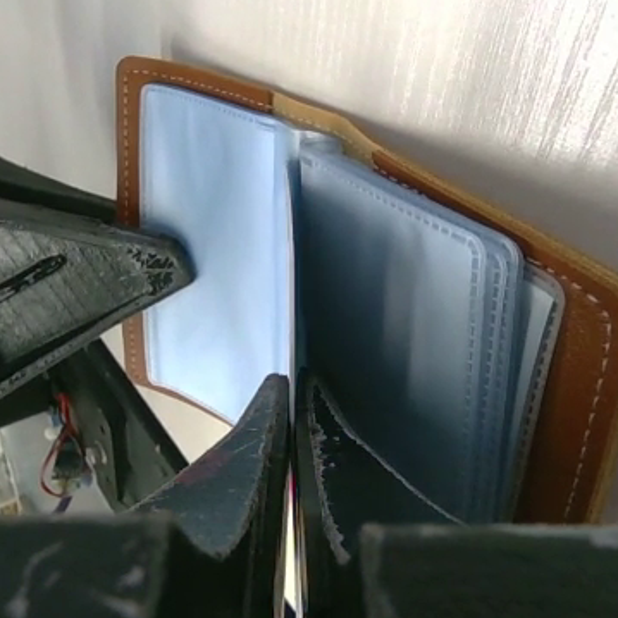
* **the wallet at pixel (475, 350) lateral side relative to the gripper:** right
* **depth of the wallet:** 4.4 inches
